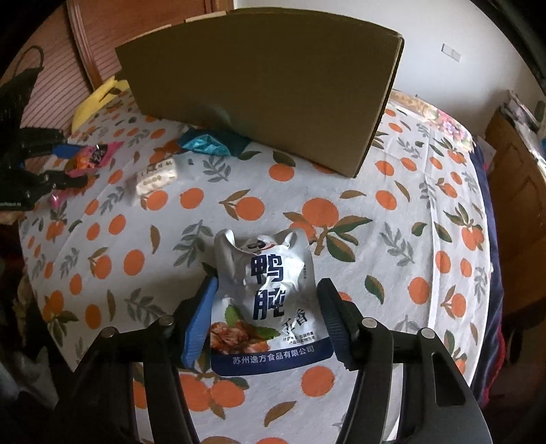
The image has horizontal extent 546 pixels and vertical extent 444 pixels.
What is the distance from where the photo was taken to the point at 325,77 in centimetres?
10.2

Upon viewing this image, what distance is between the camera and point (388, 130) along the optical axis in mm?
206

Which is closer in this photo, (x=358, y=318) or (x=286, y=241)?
(x=358, y=318)

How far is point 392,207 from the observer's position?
0.497 ft

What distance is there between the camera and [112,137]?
218mm

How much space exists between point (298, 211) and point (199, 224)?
73 millimetres

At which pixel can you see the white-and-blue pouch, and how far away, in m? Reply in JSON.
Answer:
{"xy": [267, 300], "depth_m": 0.102}

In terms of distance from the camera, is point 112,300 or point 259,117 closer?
point 112,300

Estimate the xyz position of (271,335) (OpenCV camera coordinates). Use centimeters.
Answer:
(0.2, 5.5, 9.6)

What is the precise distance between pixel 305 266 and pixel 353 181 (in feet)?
0.30

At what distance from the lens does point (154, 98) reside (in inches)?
7.66

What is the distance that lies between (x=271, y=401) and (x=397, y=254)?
0.424 feet

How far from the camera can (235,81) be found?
13.5 centimetres

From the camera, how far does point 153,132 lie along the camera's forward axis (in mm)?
211

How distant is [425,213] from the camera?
149mm

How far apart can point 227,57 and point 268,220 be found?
0.13 metres

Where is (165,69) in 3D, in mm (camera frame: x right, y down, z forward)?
(-101, -155, 147)

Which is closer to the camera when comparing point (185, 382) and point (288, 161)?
point (185, 382)
